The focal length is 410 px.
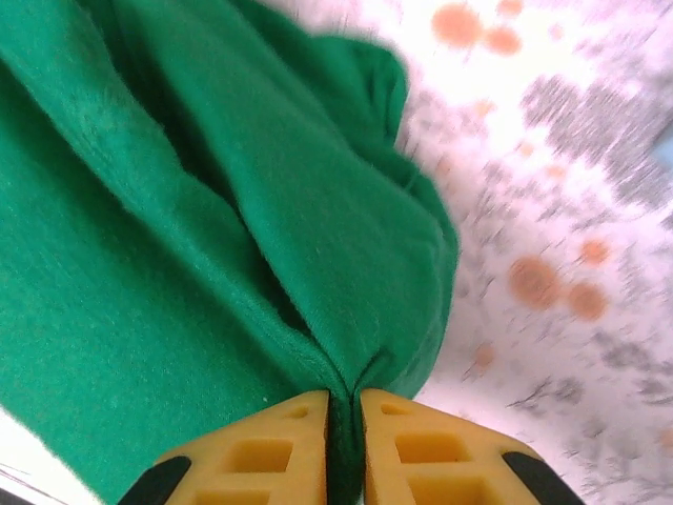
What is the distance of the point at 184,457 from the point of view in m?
0.064

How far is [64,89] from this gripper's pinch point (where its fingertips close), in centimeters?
11.3

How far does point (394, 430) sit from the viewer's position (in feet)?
0.232

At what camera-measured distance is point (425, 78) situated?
327 millimetres

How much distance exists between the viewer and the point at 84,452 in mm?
132

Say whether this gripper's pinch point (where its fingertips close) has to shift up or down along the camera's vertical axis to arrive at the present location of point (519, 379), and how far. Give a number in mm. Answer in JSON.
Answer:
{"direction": "down", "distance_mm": 51}

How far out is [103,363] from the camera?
120 mm

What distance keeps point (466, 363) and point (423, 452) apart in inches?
8.74

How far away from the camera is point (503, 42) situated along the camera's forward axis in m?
0.342

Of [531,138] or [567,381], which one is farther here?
[531,138]

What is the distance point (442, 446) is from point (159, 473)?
4.6 cm

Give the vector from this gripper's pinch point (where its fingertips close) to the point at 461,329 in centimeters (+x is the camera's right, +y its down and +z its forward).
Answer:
(8.3, 1.8, 19.0)

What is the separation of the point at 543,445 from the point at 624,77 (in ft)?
1.001

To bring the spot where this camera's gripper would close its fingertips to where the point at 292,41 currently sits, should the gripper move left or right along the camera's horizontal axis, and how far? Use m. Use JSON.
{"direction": "left", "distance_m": 0.035}

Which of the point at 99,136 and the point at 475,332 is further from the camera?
the point at 475,332

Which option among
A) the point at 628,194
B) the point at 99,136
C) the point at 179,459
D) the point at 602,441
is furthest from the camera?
the point at 628,194

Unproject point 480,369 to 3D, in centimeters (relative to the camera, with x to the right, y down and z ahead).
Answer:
(9.6, 8.0, 27.8)

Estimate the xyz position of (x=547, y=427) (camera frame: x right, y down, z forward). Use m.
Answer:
(0.140, 0.118, 0.273)

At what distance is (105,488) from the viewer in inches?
5.33

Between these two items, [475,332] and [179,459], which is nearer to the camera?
[179,459]

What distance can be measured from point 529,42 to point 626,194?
149 mm

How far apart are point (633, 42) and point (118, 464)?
467 mm

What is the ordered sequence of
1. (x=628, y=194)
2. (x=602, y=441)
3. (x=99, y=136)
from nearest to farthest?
(x=99, y=136), (x=602, y=441), (x=628, y=194)

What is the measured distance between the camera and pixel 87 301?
0.117 meters

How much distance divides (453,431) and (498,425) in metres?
0.234

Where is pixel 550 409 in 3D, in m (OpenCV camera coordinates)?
(0.143, 0.107, 0.276)

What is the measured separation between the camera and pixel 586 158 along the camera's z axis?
1.059 ft
